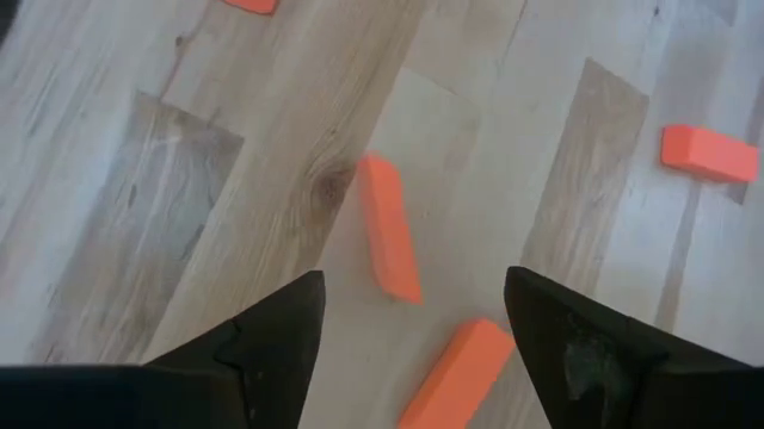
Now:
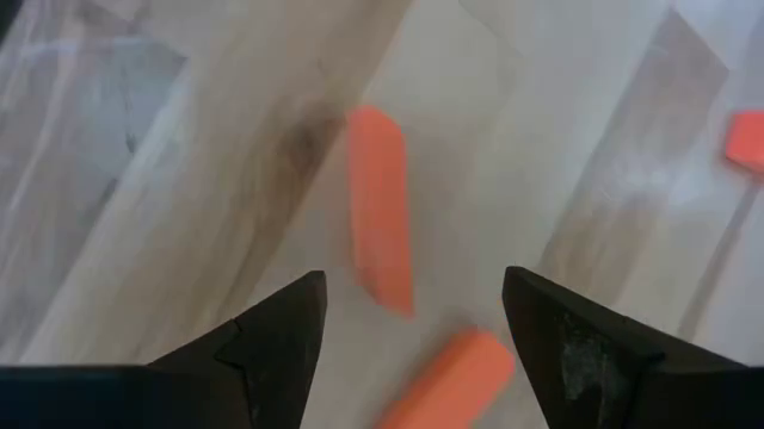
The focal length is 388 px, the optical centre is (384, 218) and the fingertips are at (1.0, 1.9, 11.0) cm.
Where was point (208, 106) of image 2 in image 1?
[260, 169]
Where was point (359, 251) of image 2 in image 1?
[376, 260]
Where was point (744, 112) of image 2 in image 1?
[670, 126]
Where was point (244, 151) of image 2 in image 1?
[287, 198]
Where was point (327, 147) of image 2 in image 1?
[345, 188]
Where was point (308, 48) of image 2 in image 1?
[325, 121]
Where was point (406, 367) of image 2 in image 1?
[423, 355]
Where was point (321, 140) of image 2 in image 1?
[341, 184]
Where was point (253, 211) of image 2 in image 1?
[296, 240]
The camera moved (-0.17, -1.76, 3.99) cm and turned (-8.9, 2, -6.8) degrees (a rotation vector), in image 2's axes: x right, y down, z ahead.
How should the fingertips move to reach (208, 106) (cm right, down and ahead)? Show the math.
In image 1: (260, 169)
Lens distortion: small
Corrected for the turn = (260, 169) rotated by (8.9, -2, 6.8) degrees = (251, 89)
Disparity in x = 251 - 208 = 43 px
Pixels from centre = 251 - 384 = -133 px
Depth = (focal length * move right - pixels from centre * move ahead) / disparity = (388 * (-0.17) - (-133) * 3.99) / 43 = (-65.96 - (-530.67)) / 43 = 464.71 / 43 = 10.8 cm
Right of the camera = (x - centre x) * depth / focal length = (208 - 384) * 10.8 / 388 = -4.9 cm
Down from the camera = (y - centre y) * depth / focal length = (106 - 218) * 10.8 / 388 = -3.1 cm
From the fingertips = (right, down, depth) - fingertips = (-4.9, -3.1, 10.8) - (1.0, 1.9, 11.0) = (-5.9, -5.0, -0.2) cm
Between the fingers? no
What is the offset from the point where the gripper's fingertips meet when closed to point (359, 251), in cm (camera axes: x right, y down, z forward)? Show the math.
In image 1: (376, 260)
Lens distortion: small
Corrected for the turn = (376, 260) rotated by (8.9, -2, 6.8) degrees = (361, 198)
Disparity in y = 198 - 251 = -53 px
Pixels from centre = 198 - 218 = -20 px
Depth = (focal length * move down - pixels from centre * move ahead) / disparity = (388 * (-1.76) - (-20) * 3.99) / (-53) = (-682.88 - (-79.8)) / (-53) = -603.08 / (-53) = 11.4 cm
Right of the camera = (x - centre x) * depth / focal length = (359 - 384) * 11.4 / 388 = -0.7 cm
Down from the camera = (y - centre y) * depth / focal length = (251 - 218) * 11.4 / 388 = 1.0 cm
From the fingertips = (right, down, depth) - fingertips = (-0.7, 1.0, 11.4) - (1.0, 1.9, 11.0) = (-1.7, -0.9, 0.4) cm
Between the fingers? maybe
